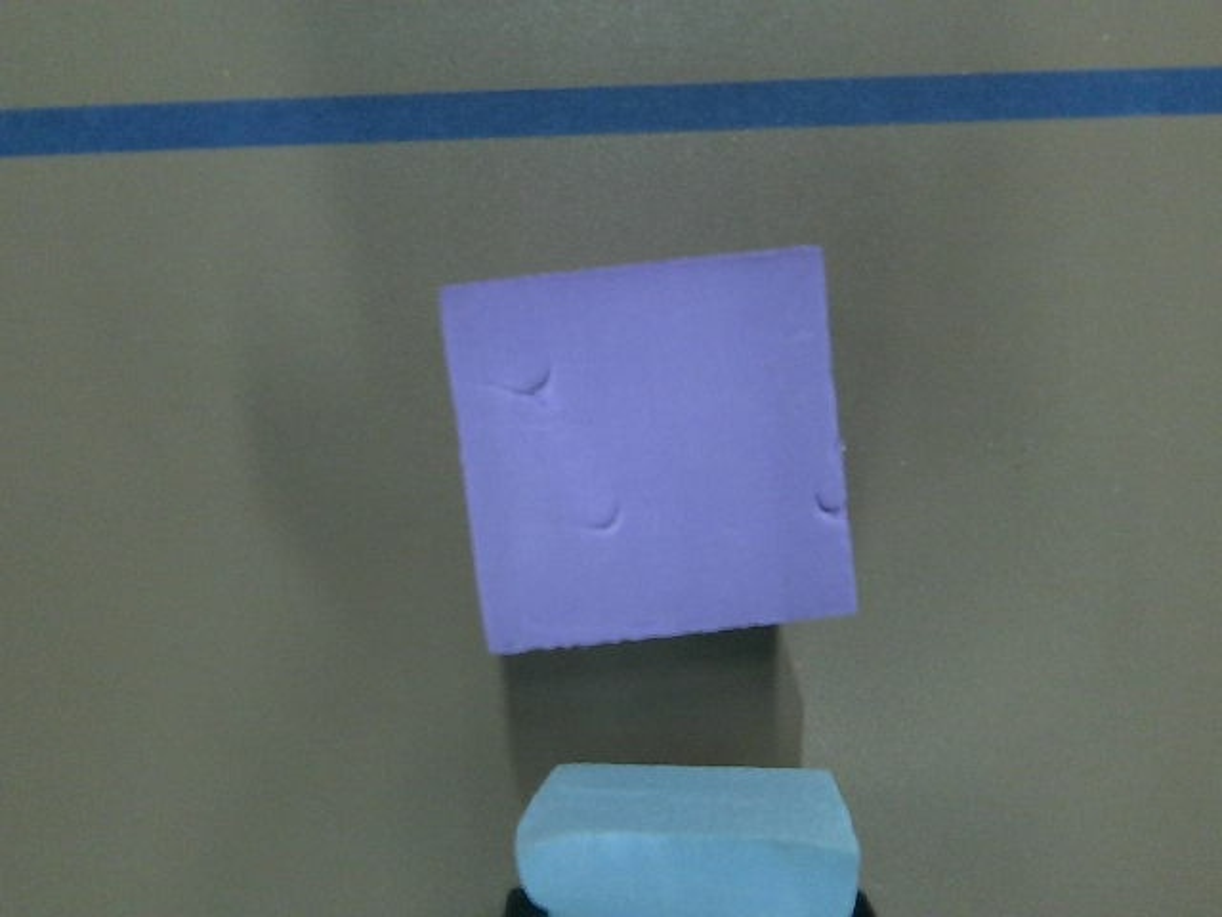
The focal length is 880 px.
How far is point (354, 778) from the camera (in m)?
0.21
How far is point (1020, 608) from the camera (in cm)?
20.7
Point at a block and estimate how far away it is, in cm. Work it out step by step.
Pixel: (646, 405)
Edges: (464, 471), (836, 430)
Size in pixels = sqrt((836 - 464)^2 + (471 - 430)^2) = 374 px
Actual size ≈ 6.0 cm
Depth = focal length * actual size / size in pixels = 880 * 6.0 / 374 = 14.1 cm
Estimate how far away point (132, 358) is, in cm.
19.7
